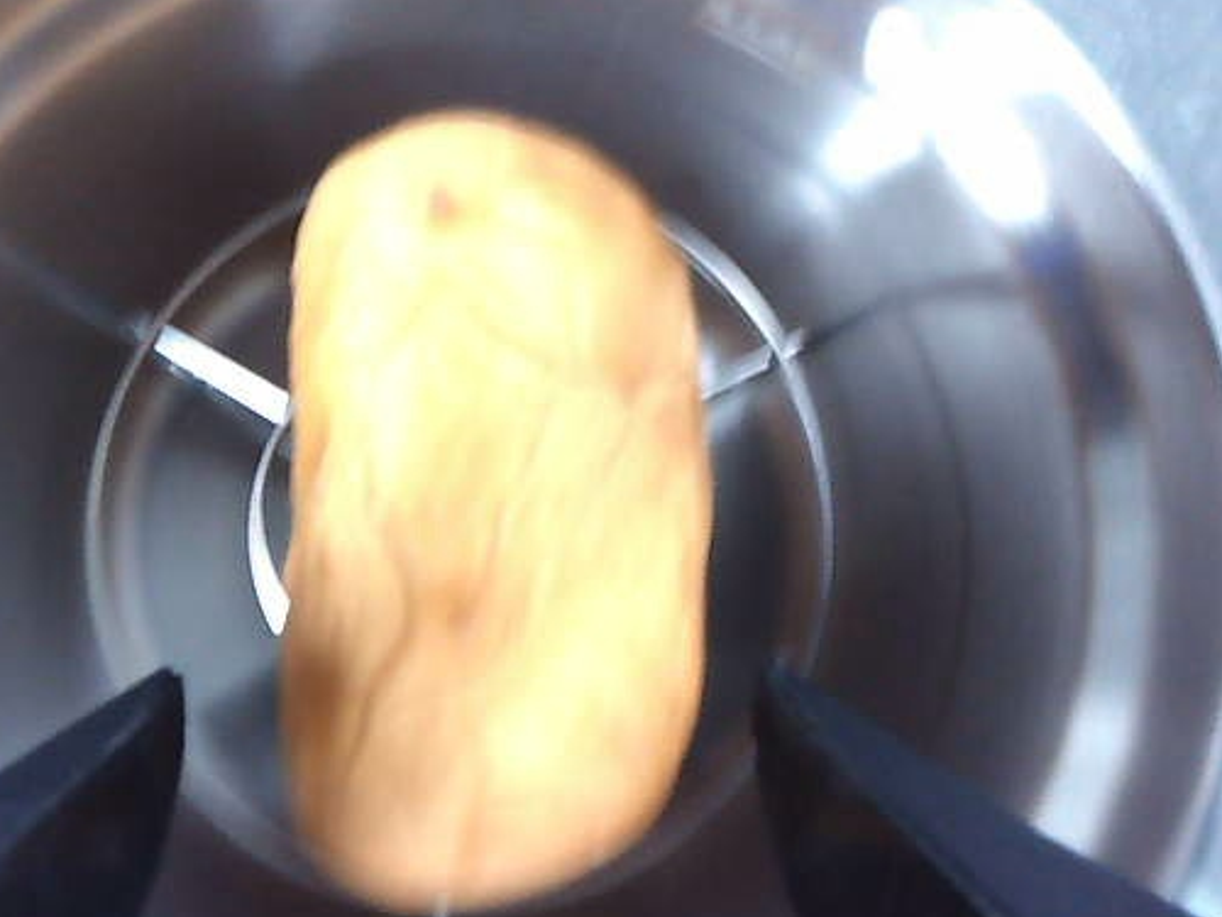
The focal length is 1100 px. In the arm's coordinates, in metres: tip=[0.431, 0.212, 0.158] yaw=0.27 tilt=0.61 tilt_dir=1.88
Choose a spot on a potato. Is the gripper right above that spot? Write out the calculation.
Potato: at (494, 592)
Spot straight below the gripper: (476, 703)
Offset right in the picture ≈ 0.002 m
Offset up in the picture ≈ 0.011 m
Picture right, in the arm's axes = (cos(yaw), sin(yaw)) = (cos(0.27), sin(0.27)) = (0.964, 0.267)
Picture up, in the arm's axes = (-sin(yaw), cos(yaw)) = (-0.267, 0.964)
Move = offset right * picture right + offset up * picture up = 0.002 * (0.964, 0.267) + 0.011 * (-0.267, 0.964) = (-0.001, 0.011) m
Target = tip + move = (0.431, 0.212) + (-0.001, 0.011) = (0.430, 0.223) m
Length of the move = sqrt((-0.001)^2 + 0.011^2) = 0.011 m
Lined up (within 0.02 m)? 0.011 < 0.02, so yes
